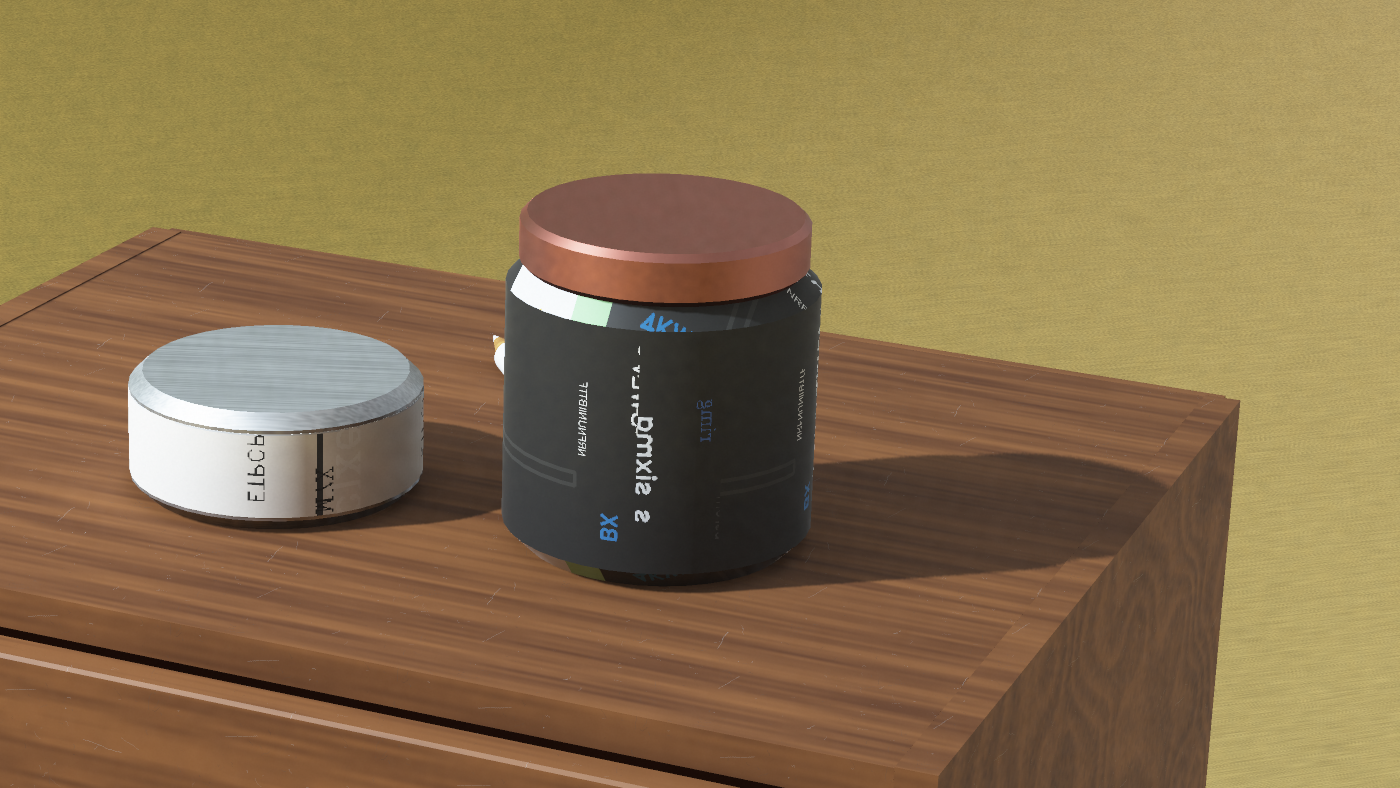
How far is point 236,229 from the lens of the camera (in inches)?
113.33

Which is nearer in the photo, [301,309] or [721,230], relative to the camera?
[721,230]

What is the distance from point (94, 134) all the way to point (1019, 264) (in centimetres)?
82.5

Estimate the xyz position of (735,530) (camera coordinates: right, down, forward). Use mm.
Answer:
(10, 37, 990)

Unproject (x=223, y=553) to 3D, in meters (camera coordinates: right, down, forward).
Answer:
(-0.132, 0.044, 1.007)

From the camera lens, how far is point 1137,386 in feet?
3.827

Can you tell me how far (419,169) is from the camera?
3057 mm

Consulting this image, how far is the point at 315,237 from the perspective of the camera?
2866 millimetres

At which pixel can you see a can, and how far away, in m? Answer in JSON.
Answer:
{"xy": [276, 426], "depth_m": 1.012}

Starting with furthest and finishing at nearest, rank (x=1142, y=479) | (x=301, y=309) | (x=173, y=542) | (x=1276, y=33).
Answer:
(x=1276, y=33), (x=301, y=309), (x=1142, y=479), (x=173, y=542)

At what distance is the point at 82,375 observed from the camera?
3.744 feet

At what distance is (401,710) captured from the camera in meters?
1.271

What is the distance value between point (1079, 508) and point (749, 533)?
120 mm

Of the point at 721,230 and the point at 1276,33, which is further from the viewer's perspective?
the point at 1276,33

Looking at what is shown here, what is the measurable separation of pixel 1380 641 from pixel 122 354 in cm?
118.6

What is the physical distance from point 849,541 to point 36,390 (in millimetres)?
269

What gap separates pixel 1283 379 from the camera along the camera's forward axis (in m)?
2.623

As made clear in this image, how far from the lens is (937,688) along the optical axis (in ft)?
3.076
